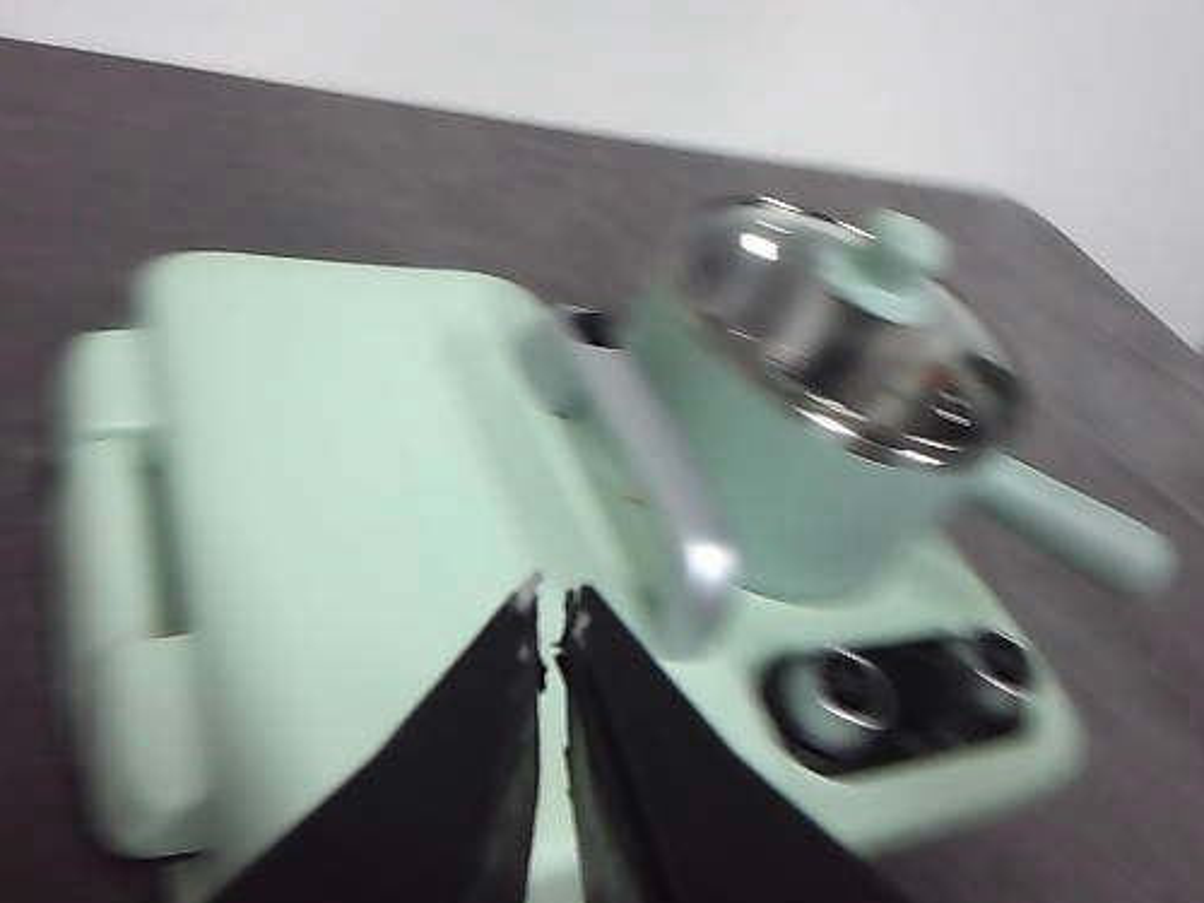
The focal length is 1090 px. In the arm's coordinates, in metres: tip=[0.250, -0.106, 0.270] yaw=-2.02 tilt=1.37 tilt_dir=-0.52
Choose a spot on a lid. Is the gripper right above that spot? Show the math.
Lid: pixel (831, 311)
Where the gripper would land: below the image
Error right in the image: about 0.140 m
Error up in the image: about 0.278 m
Image right, in the arm's axes = (cos(yaw), sin(yaw)) = (cos(-2.02), sin(-2.02)) = (-0.434, -0.901)
Image up, in the arm's axes = (-sin(yaw), cos(yaw)) = (0.901, -0.434)
Move = error right * image right + error up * image up = 0.140 * (-0.434, -0.901) + 0.278 * (0.901, -0.434) = (0.190, -0.247) m
Goal = tip + move = (0.250, -0.106) + (0.190, -0.247) = (0.440, -0.353) m
Distance to move = sqrt(0.190^2 + (-0.247)^2) = 0.312 m
Lined up (within 0.02 m)? 0.312 >= 0.02, so no
